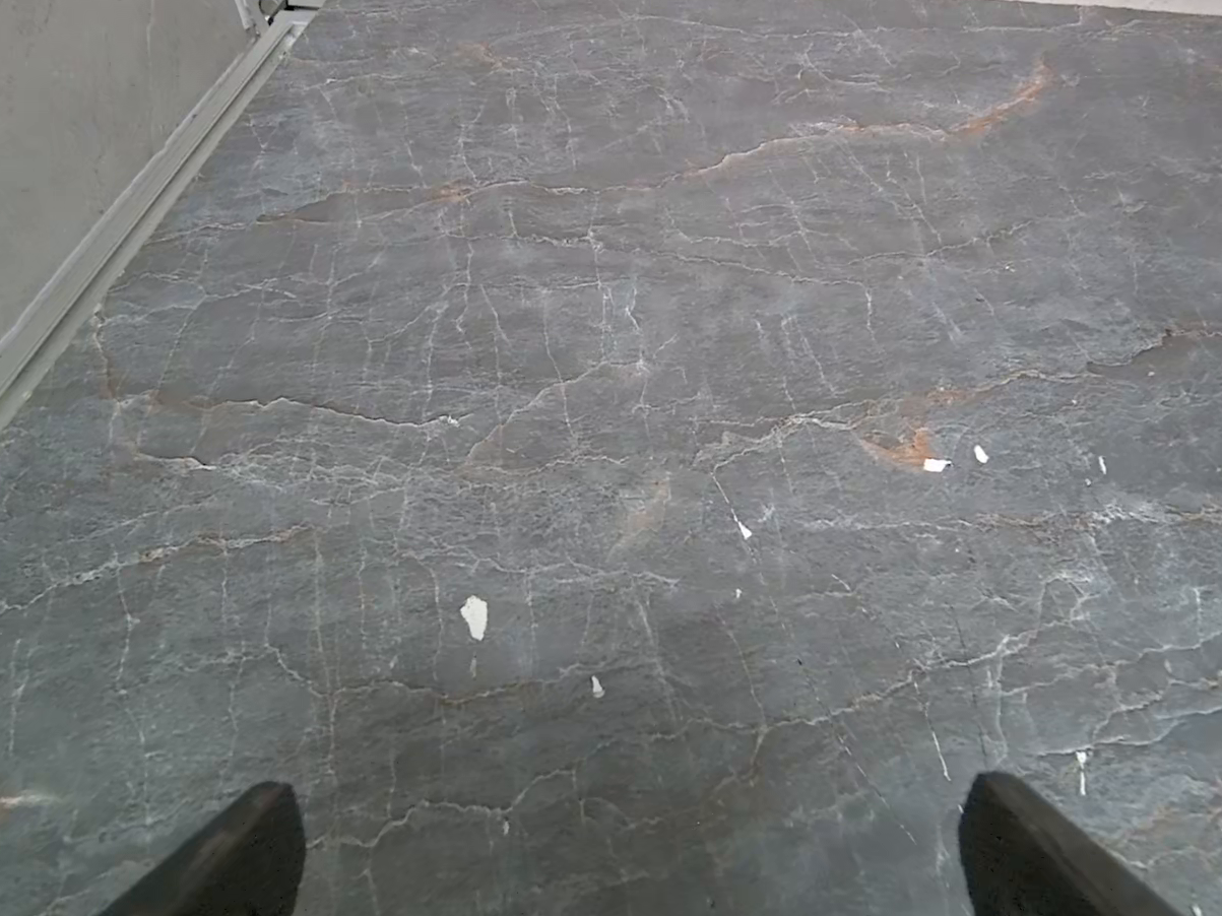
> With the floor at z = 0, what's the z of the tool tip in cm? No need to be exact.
About 5 cm.
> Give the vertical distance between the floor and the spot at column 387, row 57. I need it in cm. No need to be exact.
About 0 cm.
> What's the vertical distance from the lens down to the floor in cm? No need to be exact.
About 16 cm.
